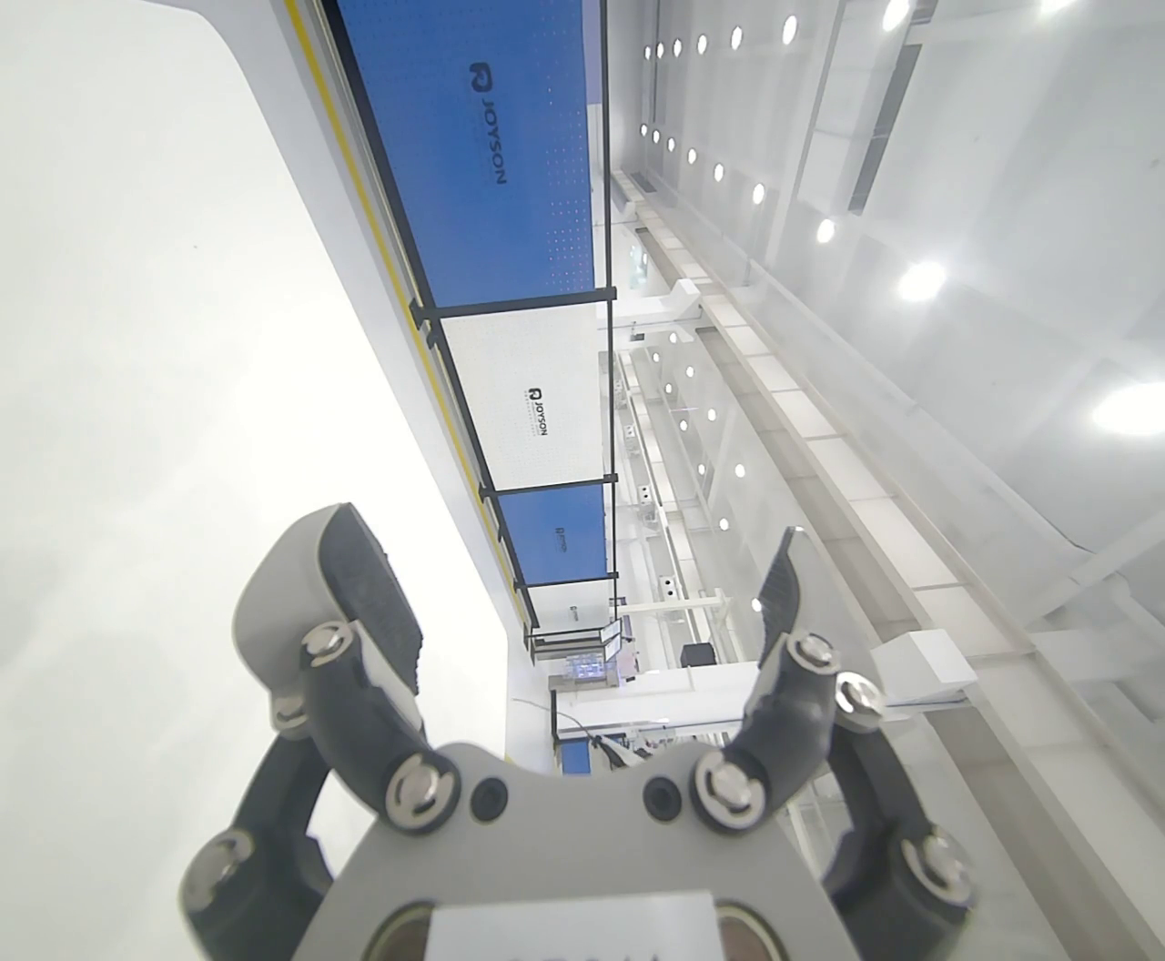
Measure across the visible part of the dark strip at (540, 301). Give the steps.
Physical size: about 82.4 cm
Opposite edges: (422, 314), (616, 293)
Size in pixels = sqrt((616 - 422)^2 + (314 - 293)^2) = 195 px
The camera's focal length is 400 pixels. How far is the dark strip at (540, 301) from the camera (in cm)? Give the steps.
Depth = focal length * physical size / size in pixels = 400 * 82.4 / 195 = 169.0 cm
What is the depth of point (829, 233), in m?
3.806
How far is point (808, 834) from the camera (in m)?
3.838
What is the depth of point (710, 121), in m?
5.355
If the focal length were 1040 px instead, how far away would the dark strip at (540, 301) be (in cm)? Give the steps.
Depth = focal length * physical size / size in pixels = 1040 * 82.4 / 195 = 439.5 cm
